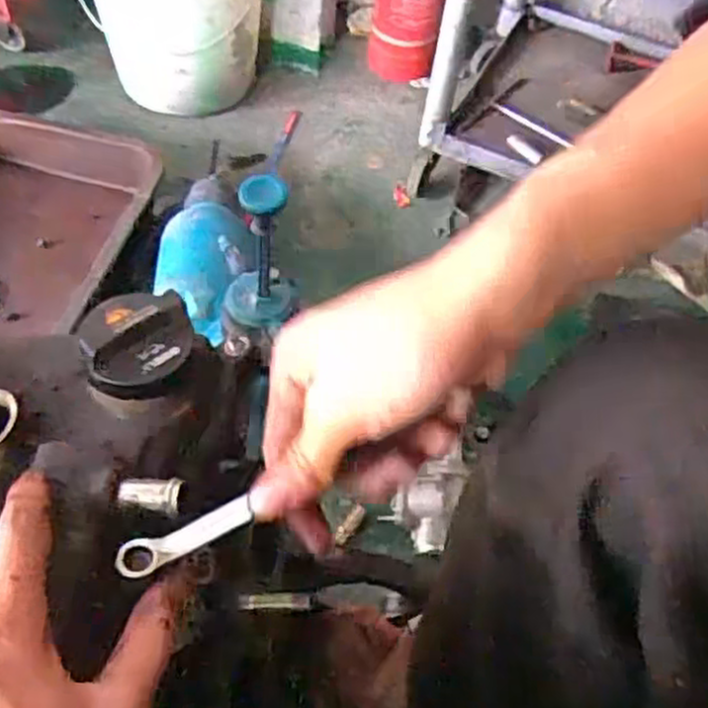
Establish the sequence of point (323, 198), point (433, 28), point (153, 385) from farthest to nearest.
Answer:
point (433, 28), point (323, 198), point (153, 385)

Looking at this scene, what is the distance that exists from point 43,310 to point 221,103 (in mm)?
515

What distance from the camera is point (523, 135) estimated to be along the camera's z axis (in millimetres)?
1214

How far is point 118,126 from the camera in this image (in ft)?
4.376

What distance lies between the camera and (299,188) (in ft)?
4.216

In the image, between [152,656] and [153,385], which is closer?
[152,656]

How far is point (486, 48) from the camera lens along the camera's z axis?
148.9cm

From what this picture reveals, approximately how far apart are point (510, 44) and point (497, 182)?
0.289m

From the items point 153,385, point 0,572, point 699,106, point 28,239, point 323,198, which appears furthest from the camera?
point 323,198

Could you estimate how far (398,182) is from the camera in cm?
130.1

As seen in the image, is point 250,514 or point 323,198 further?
point 323,198

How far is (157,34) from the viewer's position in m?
1.196

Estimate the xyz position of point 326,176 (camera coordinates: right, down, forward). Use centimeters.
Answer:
(-4.8, -31.3, 132.8)

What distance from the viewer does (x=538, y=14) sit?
4.624 ft

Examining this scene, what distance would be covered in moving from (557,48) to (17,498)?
136.9 centimetres

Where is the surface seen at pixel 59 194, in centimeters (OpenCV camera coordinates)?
(-46.7, -25.4, 118.4)

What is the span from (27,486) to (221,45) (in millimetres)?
1107

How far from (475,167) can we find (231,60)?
17.79 inches

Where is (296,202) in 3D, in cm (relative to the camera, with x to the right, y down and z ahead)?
(-9.6, -25.1, 124.8)

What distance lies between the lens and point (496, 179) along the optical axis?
50.85 inches

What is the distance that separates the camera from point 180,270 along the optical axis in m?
0.973

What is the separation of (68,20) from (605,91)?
1.035m

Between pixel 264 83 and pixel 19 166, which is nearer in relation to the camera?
pixel 19 166
